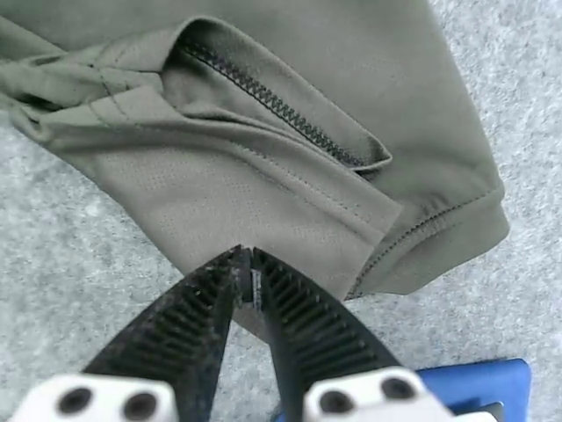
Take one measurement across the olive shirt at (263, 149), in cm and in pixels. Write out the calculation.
True span ~ 16.7 cm
Opposite edges: (48, 149), (490, 149)
Span in pixels = 490 - 48 = 442 px
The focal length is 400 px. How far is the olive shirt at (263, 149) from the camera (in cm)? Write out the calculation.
Distance from the camera = focal length * true span / span in pixels = 400 * 16.7 / 442 = 15.1 cm
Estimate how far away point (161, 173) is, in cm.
14.5
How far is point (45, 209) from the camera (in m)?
0.154
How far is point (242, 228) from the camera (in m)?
0.157
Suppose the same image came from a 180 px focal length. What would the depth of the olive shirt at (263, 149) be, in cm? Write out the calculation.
Distance from the camera = focal length * true span / span in pixels = 180 * 16.7 / 442 = 6.8 cm
